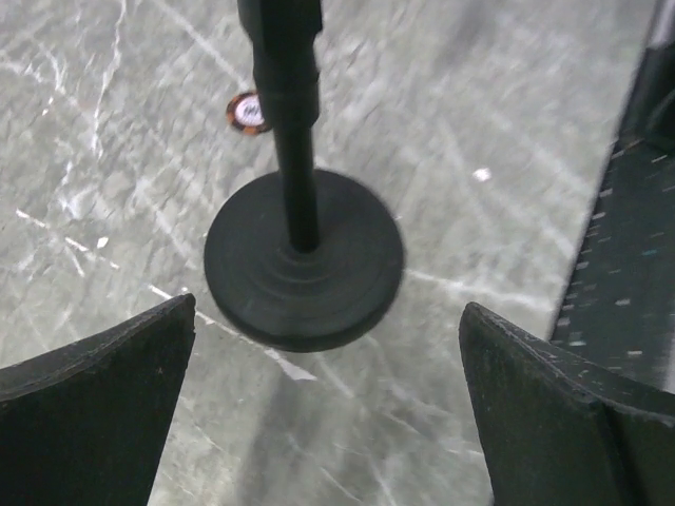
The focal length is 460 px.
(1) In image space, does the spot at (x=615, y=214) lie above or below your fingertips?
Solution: Above
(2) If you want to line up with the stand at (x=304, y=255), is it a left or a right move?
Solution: Left
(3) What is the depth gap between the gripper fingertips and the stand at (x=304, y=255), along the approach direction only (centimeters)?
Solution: About 8.1 cm
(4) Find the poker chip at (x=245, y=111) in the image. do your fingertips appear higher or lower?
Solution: Lower
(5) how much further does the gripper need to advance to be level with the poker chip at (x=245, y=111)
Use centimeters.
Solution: About 19.9 cm
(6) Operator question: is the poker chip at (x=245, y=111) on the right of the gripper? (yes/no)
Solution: No
